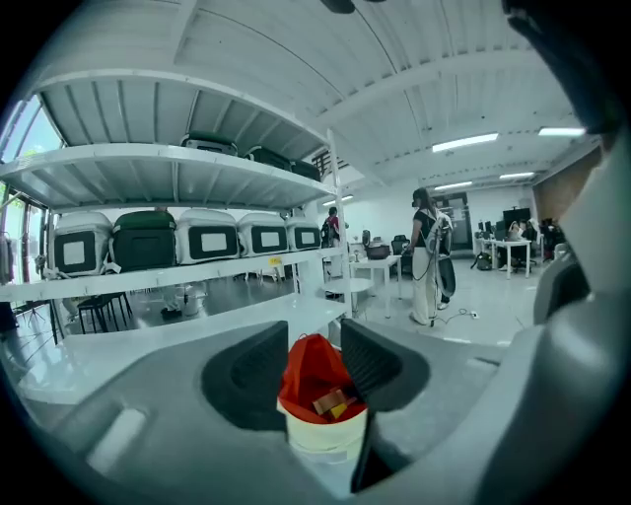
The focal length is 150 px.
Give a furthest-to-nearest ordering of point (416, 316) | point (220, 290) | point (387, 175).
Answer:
point (387, 175) → point (220, 290) → point (416, 316)

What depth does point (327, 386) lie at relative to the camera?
24.3 centimetres

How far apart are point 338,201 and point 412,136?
8.854 feet

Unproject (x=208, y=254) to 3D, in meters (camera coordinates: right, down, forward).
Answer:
(-0.485, 0.031, 0.590)

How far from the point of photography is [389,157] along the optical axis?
117.37 inches

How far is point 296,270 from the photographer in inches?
58.48

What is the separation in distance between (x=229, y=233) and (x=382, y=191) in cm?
466.4

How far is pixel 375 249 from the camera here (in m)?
2.12

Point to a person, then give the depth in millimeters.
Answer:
[426,257], 1459 millimeters

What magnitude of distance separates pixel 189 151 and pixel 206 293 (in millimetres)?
3368

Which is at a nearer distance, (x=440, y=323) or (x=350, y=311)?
(x=350, y=311)

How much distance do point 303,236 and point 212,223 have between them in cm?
56.3

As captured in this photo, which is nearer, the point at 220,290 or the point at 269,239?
the point at 269,239

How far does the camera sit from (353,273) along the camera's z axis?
2.29m

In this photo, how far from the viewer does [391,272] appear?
11.744 feet

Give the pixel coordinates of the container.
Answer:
[320, 434]

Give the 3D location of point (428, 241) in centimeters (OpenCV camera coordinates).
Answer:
(125.4, -7.7, 141.5)

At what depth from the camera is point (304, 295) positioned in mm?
1350

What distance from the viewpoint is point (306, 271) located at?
4.724ft

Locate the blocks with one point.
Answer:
[330,402]
